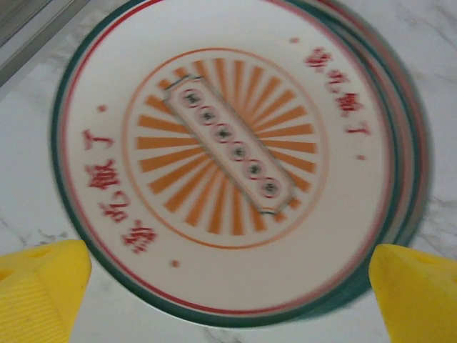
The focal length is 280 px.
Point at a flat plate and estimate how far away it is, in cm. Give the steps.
Pixel: (225, 143)
Endpoints: (54, 162), (394, 162)
Apparent size = 394 - 54 = 340 px
Actual size: about 17.3 cm
Depth = focal length * actual size / apparent size = 280 * 17.3 / 340 = 14.2 cm
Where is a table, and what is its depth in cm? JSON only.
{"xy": [432, 43], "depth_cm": 22.9}
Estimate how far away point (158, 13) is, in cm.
14.7
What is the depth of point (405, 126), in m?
0.162
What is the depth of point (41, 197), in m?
0.154
